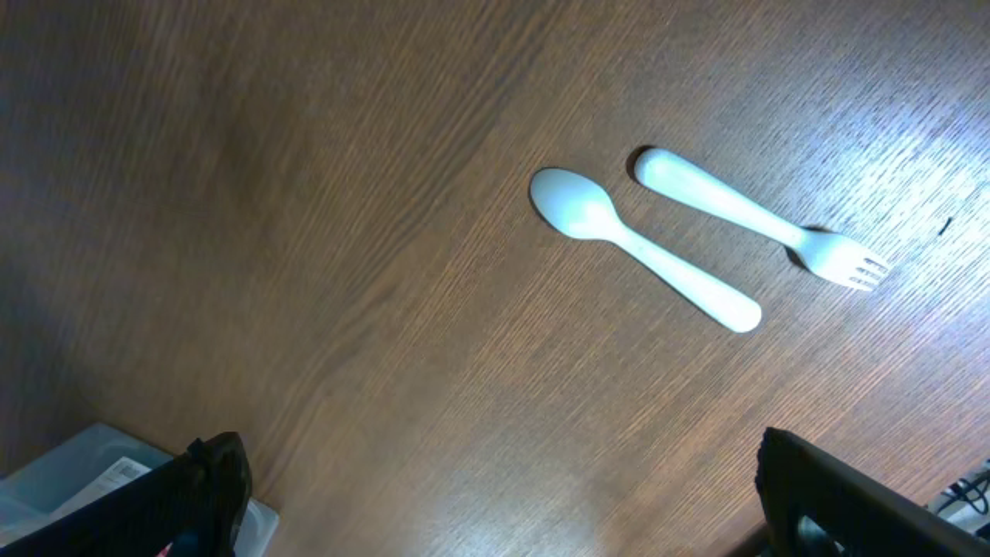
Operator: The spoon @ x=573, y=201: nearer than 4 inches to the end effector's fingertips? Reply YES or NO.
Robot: NO.
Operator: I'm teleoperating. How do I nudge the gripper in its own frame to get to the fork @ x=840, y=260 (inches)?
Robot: 7.6 inches right, 1.4 inches down, 7.3 inches forward.
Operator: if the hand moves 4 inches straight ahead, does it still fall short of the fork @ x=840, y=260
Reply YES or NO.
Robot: YES.
